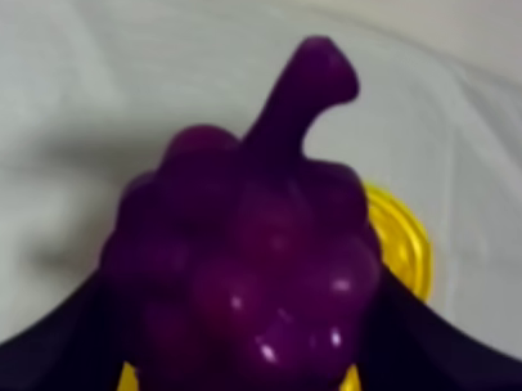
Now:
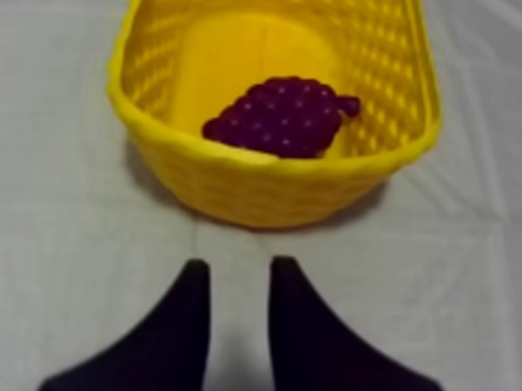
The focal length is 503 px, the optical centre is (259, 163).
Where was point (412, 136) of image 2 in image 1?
out of view
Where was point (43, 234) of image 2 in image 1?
out of view
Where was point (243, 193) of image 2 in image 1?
out of view
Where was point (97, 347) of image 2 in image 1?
out of view
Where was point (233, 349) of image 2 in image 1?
out of view
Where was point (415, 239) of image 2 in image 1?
out of view
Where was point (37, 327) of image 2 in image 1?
out of view
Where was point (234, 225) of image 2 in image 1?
out of view
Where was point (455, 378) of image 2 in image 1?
out of view
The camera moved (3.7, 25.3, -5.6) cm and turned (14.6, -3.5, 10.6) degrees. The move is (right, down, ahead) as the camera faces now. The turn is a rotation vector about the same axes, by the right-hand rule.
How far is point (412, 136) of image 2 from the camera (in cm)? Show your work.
Match in image 1: out of view, so can't triangulate
Estimated depth ≈ 28.7 cm
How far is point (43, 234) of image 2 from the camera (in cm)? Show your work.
Match in image 1: out of view, so can't triangulate
Estimated depth ≈ 30.0 cm
